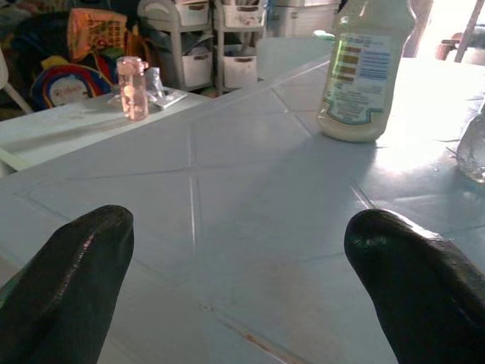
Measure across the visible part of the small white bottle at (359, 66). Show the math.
Actual size ≈ 5.1 cm
Opposite edges: (331, 61), (396, 74)
Apparent size = √((396 − 331)² + (74 − 61)²) = 66 px
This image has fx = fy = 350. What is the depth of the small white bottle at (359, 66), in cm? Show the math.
Depth = focal length × actual size ÷ apparent size = 350 × 5.1 ÷ 66 = 27.0 cm
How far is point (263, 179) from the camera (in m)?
0.24
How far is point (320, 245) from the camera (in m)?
0.18
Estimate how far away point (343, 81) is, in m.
0.28
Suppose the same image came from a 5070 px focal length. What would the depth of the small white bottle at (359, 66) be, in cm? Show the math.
Depth = focal length × actual size ÷ apparent size = 5070 × 5.1 ÷ 66 = 391.8 cm
